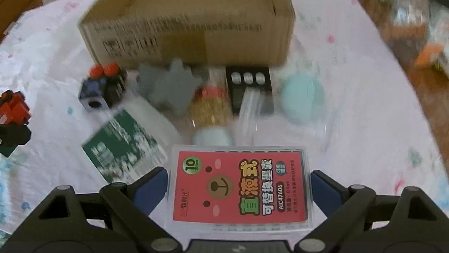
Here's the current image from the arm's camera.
(1) How long is the red card pack, measured along its longest visible side?
Solution: Lengthwise, the red card pack comes in at around 3.0 inches.
(2) Okay, the grey toy versus the red card pack: which one's closer to the camera?
Solution: Looking at the grey toy and the red card pack, what sits nearer the lens is the red card pack.
